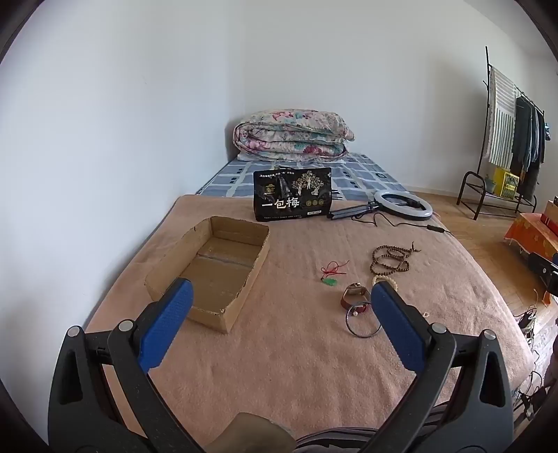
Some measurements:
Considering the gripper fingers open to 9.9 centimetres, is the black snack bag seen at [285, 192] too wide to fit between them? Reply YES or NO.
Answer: YES
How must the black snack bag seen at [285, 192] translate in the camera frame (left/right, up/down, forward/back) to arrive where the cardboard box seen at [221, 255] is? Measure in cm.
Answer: left: 15.0 centimetres; down: 16.0 centimetres; back: 14.0 centimetres
